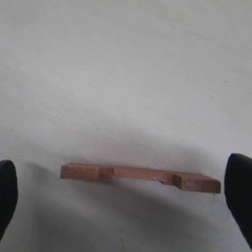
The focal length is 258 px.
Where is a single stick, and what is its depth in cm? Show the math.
Pixel: (140, 176)
Edges: (61, 169), (220, 184)
Size in the image = √((220 − 61)² + (184 − 169)²) = 160 px
Actual size ≈ 7.5 cm
Depth = focal length × actual size ÷ size in the image = 258 × 7.5 ÷ 160 = 12.1 cm
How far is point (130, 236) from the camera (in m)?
0.142
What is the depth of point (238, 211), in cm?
10.9
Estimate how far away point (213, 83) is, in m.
0.157
